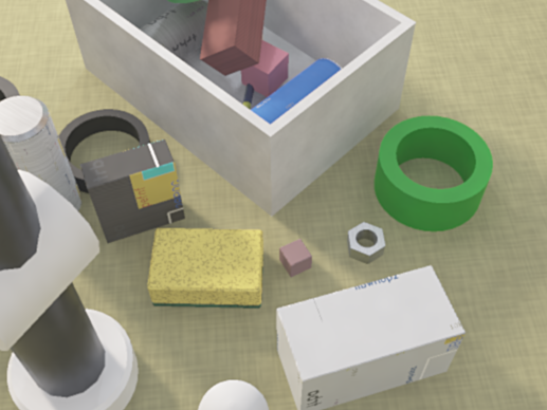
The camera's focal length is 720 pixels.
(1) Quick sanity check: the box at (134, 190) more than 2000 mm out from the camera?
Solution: no
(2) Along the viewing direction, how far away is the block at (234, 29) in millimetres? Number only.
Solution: 727
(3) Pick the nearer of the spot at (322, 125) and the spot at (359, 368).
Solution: spot at (359, 368)
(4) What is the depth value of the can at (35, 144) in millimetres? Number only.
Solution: 610
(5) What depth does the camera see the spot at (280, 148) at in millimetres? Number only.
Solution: 641
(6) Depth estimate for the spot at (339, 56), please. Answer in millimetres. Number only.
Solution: 799
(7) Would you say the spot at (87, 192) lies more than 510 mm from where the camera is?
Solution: yes
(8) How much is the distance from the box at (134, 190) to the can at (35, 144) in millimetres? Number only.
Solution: 94
